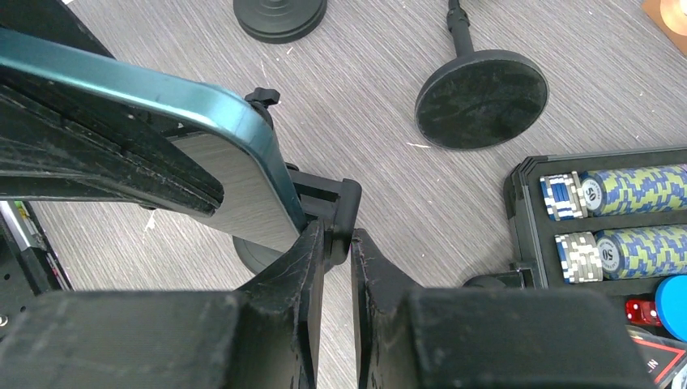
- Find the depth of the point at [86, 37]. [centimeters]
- Roughly 8.7 centimeters.
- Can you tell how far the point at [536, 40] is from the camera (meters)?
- Roughly 0.393 meters.
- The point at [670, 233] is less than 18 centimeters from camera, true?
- No.
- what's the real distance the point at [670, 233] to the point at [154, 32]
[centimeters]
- Roughly 56.3 centimeters.
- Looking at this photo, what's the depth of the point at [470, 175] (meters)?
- Roughly 0.360 meters.
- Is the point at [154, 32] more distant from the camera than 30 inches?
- No.
